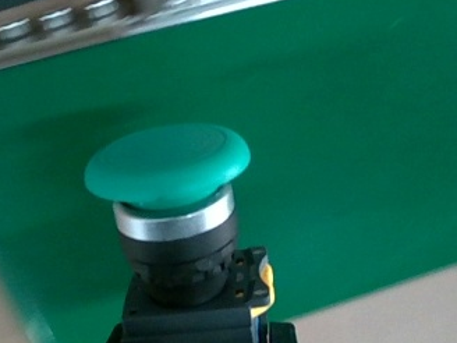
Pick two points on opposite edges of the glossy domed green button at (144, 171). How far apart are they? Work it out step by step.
Actual size ≈ 4.0 cm
Opposite edges: (85, 184), (248, 151)
Size in pixels = √((248 − 85)² + (184 − 151)²) = 166 px
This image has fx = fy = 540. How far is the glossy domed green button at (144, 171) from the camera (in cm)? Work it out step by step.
Depth = focal length × actual size / size in pixels = 540 × 4.0 / 166 = 13.0 cm
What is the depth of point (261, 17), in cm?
18.2
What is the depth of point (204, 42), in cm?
18.1
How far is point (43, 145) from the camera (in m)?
0.186
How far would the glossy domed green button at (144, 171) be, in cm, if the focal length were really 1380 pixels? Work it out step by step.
Depth = focal length × actual size / size in pixels = 1380 × 4.0 / 166 = 33.3 cm
